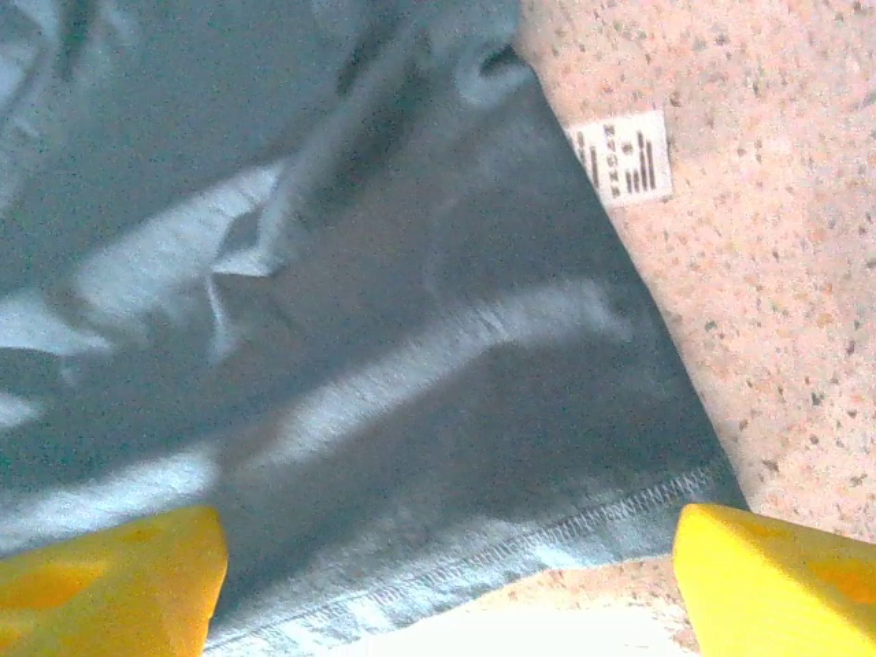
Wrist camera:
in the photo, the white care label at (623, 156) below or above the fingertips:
Above
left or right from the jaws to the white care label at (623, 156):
Right
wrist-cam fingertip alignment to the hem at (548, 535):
Right: 3.3 cm, then down: 6.1 cm
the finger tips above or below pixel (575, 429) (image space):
Below
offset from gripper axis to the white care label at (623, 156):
Right: 5.7 cm, then up: 4.7 cm
